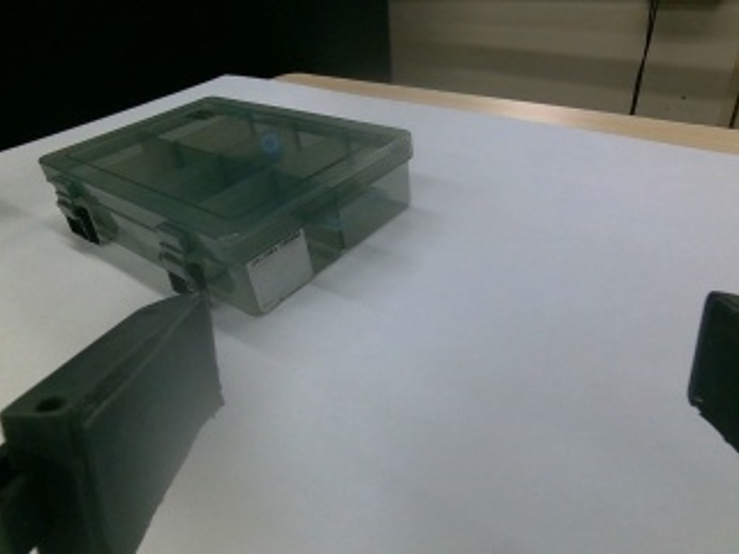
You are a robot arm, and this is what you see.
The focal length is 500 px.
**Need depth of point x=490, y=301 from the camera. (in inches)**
Looks like 8.9 inches.

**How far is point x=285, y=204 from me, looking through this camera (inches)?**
The camera is 9.0 inches from point x=285, y=204.

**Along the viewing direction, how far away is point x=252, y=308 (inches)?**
Point x=252, y=308 sits about 9.3 inches away.

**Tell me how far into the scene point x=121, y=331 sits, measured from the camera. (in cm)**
Approximately 8.1 centimeters.

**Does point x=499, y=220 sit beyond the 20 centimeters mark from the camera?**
yep

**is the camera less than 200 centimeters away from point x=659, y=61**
yep

